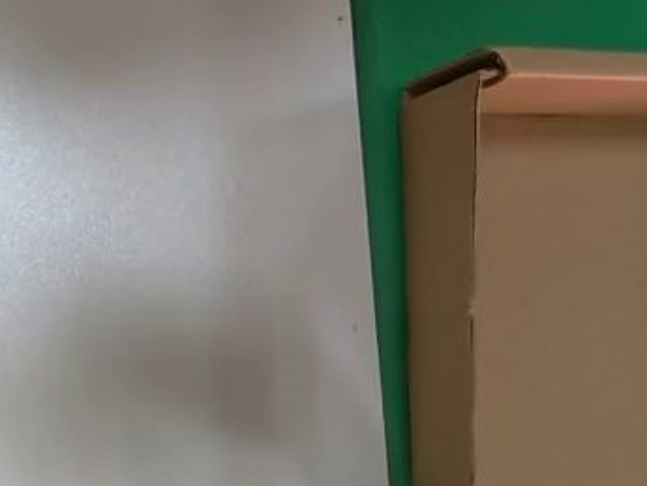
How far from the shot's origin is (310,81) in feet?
0.655

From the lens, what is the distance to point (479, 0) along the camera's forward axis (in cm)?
21.5

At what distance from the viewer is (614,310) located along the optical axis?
0.739 ft

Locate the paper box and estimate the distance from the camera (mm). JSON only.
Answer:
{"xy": [646, 376], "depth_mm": 230}

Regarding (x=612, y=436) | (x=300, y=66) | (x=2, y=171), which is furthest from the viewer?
(x=612, y=436)

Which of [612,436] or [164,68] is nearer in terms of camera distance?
[164,68]

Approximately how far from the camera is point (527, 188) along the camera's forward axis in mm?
215

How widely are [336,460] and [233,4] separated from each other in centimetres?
12.5

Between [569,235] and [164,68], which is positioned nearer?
[164,68]

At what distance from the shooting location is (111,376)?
0.598 ft

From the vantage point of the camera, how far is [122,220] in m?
0.183

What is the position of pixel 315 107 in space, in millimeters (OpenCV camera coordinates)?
(-2, -36, 200)

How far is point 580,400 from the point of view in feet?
0.727

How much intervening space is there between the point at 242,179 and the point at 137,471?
0.256 feet

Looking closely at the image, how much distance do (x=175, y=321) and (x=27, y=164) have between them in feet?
0.166

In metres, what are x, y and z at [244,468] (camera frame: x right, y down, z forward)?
(-0.020, 0.059, 0.193)

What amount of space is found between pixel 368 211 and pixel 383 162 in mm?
14

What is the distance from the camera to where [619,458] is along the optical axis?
0.744 feet
